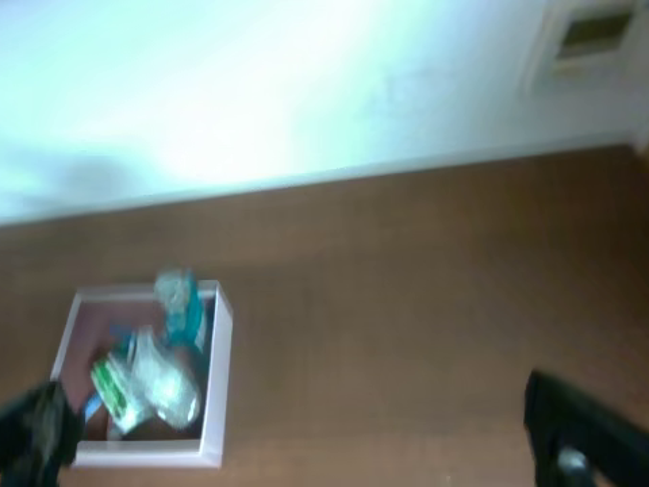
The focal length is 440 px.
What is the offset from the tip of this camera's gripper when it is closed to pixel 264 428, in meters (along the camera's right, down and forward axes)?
(-0.065, 0.193, 0.440)

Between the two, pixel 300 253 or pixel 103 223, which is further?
pixel 103 223

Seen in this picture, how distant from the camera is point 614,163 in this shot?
0.766 meters

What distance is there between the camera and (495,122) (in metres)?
0.714

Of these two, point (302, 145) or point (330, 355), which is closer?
point (330, 355)

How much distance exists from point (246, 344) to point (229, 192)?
28.5 cm

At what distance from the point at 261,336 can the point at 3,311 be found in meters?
0.415

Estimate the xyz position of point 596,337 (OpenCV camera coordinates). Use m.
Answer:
(0.344, 0.120, 0.594)

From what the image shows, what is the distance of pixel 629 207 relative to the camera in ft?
2.336

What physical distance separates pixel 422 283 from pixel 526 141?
1.042 feet

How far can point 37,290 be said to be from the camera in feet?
2.144

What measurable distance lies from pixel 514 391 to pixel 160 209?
1.967 ft

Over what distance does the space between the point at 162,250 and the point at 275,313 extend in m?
0.221

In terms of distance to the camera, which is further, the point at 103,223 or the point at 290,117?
the point at 103,223

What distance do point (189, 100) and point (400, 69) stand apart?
295 mm

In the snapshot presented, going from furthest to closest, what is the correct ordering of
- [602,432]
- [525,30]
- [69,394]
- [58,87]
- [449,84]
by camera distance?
[449,84]
[525,30]
[58,87]
[69,394]
[602,432]

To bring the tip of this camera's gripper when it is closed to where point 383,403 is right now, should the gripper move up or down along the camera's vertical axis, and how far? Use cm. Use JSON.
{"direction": "down", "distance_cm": 16.3}

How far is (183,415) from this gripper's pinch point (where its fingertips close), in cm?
40.0

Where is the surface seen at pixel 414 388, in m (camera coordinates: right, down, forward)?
(0.110, 0.181, 0.560)

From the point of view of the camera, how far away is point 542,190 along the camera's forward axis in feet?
2.418

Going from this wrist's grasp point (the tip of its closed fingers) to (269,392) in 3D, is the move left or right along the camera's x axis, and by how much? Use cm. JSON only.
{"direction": "left", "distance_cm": 6.1}

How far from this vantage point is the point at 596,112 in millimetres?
725

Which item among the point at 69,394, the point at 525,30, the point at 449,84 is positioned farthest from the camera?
the point at 449,84

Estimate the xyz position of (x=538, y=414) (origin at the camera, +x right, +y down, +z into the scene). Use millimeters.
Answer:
(42, 34, 91)

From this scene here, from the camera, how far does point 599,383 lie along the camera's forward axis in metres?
0.562

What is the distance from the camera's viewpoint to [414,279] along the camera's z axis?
0.649 metres

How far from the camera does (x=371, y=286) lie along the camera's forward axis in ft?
2.116
